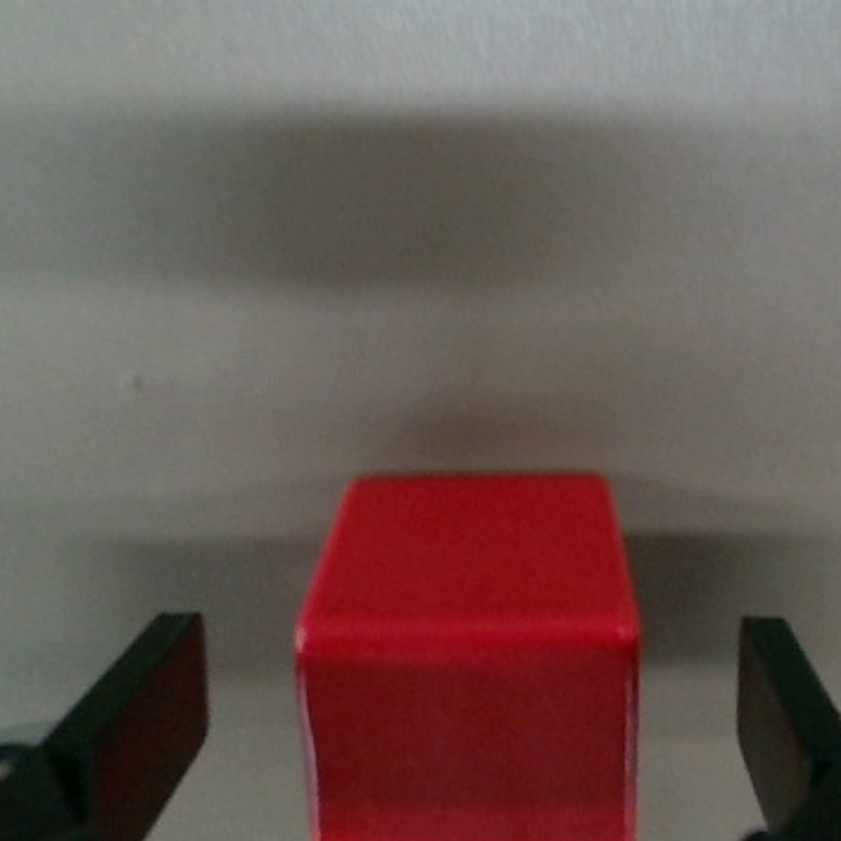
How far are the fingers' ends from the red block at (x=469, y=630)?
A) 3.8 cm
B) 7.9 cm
A) 3.8 cm
